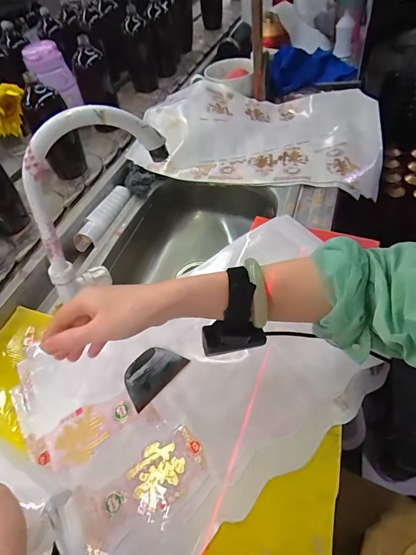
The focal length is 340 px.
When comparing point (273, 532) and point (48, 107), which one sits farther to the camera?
point (48, 107)

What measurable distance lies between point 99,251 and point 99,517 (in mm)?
430

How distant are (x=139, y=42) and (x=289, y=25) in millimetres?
590

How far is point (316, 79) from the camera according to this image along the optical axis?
3.368ft

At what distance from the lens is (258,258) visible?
58.6 centimetres

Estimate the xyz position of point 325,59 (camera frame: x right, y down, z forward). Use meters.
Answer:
(0.372, -0.689, 1.062)

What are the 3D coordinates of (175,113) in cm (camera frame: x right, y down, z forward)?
(-7.5, -38.5, 79.2)

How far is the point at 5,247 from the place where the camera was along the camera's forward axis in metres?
0.647

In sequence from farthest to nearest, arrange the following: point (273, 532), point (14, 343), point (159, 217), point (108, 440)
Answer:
point (159, 217), point (14, 343), point (108, 440), point (273, 532)

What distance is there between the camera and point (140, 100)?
3.330 ft

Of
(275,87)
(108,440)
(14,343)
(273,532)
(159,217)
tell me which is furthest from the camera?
(275,87)

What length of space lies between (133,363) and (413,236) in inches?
47.67

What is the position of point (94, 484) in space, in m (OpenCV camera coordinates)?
(-0.130, 0.236, 0.384)

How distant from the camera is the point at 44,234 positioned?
448 mm

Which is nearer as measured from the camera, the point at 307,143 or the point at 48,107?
the point at 48,107

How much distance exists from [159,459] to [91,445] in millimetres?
89

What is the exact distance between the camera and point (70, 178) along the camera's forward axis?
2.564 feet

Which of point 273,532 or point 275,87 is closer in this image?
point 273,532

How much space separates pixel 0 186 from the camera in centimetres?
61.6

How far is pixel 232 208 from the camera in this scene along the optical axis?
0.782 m

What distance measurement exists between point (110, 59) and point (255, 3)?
1.679 ft

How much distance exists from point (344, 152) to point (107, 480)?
2.480 feet

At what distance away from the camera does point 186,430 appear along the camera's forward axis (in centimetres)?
40.6
